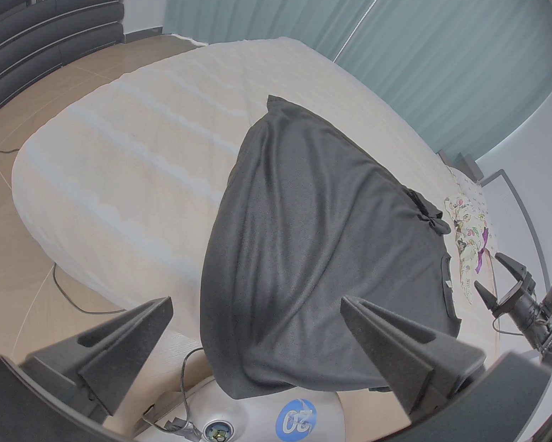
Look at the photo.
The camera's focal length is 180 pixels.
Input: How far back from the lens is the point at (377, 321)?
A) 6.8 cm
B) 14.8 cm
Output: A
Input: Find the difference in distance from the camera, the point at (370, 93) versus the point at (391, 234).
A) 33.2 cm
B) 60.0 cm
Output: B
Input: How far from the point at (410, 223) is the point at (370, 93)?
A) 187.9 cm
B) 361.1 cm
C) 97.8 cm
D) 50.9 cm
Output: C
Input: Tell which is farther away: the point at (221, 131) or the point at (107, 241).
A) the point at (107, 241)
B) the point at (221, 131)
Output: B
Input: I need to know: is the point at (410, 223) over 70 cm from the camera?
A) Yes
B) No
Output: B
